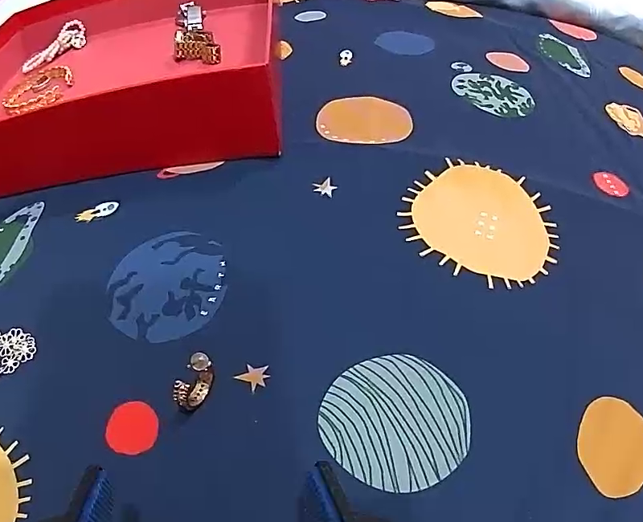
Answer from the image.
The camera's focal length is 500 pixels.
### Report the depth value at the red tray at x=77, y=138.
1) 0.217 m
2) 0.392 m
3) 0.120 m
1

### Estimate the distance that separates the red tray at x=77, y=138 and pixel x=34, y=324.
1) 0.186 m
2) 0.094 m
2

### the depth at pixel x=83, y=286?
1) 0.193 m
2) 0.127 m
1

